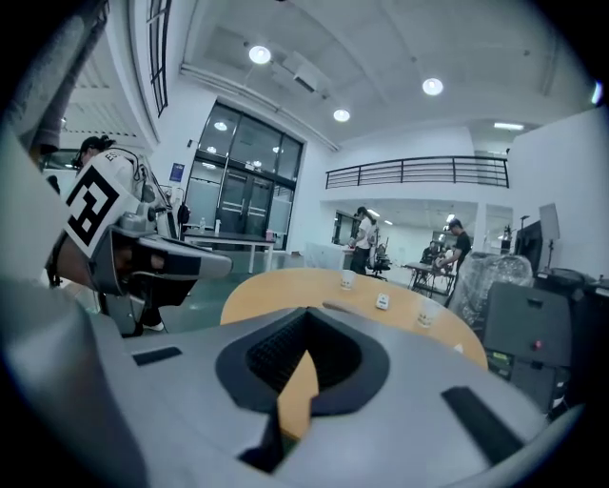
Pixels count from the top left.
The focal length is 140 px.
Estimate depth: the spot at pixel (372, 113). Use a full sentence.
The image puts the spot at pixel (372, 113) at a depth of 3.3 metres.

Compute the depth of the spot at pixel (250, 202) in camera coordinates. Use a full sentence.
The spot at pixel (250, 202) is at a depth of 4.3 metres.

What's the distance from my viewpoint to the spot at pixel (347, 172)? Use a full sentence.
The range from the camera to the spot at pixel (347, 172) is 4.8 metres.

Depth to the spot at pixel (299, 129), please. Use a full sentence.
The distance between the lens and the spot at pixel (299, 129) is 4.4 metres.

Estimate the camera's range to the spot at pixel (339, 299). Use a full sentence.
The range from the camera to the spot at pixel (339, 299) is 0.6 metres.

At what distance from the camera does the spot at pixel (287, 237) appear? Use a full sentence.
The scene depth at the spot at pixel (287, 237) is 5.2 metres.

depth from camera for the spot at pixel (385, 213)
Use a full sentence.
The camera sees the spot at pixel (385, 213) at a depth of 4.9 metres.

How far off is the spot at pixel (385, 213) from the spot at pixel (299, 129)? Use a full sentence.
The direct distance between the spot at pixel (299, 129) and the spot at pixel (385, 213) works out to 4.4 metres.

